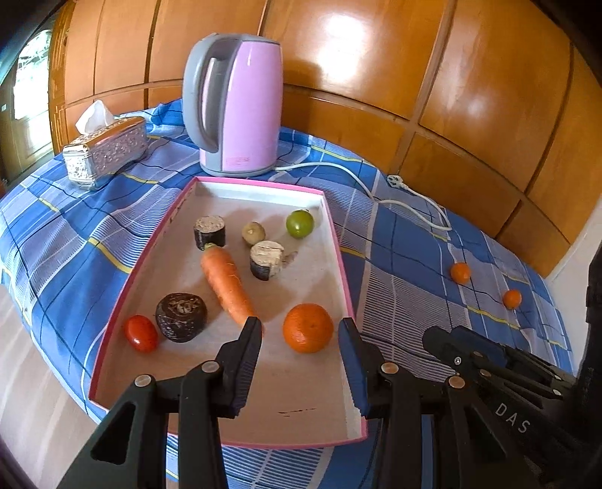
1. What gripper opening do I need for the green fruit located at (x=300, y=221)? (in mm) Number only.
32
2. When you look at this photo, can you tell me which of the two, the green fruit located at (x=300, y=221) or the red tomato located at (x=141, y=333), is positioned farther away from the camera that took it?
green fruit
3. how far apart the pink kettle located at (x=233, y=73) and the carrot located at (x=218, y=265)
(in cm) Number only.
26.7
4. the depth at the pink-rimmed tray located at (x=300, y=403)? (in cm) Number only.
14.7
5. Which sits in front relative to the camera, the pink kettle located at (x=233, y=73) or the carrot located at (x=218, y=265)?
carrot
